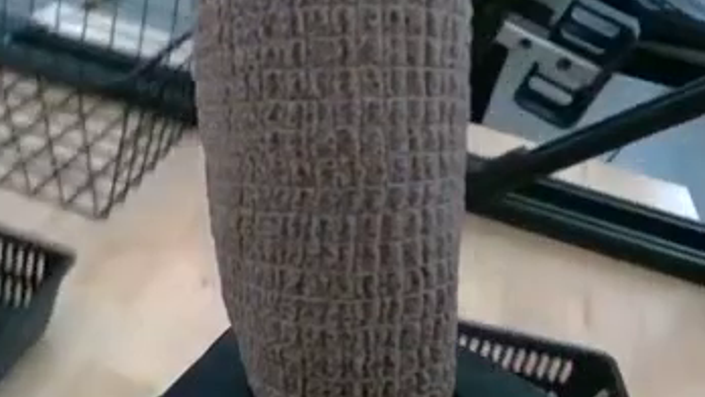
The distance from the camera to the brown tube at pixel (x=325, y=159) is 7 centimeters.
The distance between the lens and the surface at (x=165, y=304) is 41 centimeters.
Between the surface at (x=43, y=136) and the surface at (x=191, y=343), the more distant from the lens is the surface at (x=43, y=136).
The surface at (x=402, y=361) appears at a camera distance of 7 centimeters.
